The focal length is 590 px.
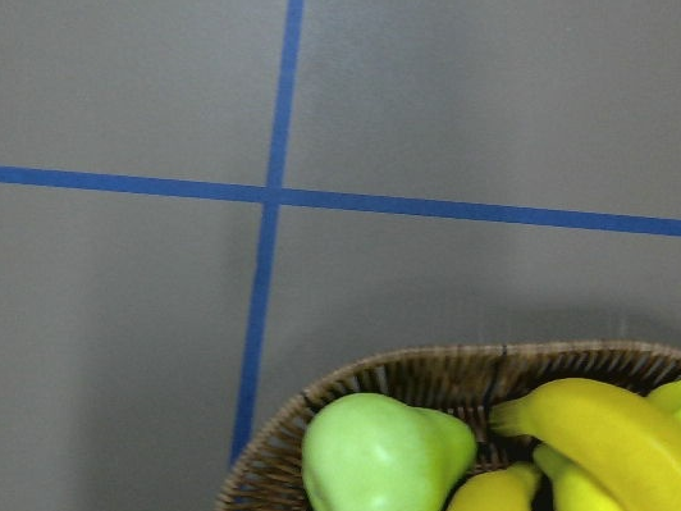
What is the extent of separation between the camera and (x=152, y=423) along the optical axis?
333 mm

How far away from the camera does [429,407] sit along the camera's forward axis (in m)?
0.326

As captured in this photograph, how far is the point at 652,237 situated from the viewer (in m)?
0.361

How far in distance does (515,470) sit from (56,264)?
0.905 ft

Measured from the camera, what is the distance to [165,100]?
35.8 centimetres

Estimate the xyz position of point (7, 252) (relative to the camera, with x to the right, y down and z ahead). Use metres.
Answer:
(-0.196, -0.001, 0.341)

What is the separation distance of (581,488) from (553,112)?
0.713ft

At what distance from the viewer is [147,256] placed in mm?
345

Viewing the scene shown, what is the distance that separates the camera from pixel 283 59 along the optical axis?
1.195 feet

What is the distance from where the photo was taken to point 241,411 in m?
0.336

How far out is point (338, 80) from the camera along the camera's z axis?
0.364m

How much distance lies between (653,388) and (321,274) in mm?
190

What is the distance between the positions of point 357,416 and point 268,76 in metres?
0.213

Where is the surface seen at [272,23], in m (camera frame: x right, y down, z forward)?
(-0.043, -0.146, 0.367)

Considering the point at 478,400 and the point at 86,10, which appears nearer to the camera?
the point at 478,400

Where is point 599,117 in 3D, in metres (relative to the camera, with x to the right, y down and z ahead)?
(0.160, -0.086, 0.369)

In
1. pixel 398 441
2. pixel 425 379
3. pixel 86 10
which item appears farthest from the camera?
pixel 86 10

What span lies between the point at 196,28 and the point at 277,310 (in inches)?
7.22

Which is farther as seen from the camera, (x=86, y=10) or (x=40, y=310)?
(x=86, y=10)

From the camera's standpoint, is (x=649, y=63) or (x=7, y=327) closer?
(x=7, y=327)

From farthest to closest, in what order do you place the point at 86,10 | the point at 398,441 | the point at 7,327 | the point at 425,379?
the point at 86,10 → the point at 7,327 → the point at 425,379 → the point at 398,441

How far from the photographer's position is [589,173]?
0.364 meters
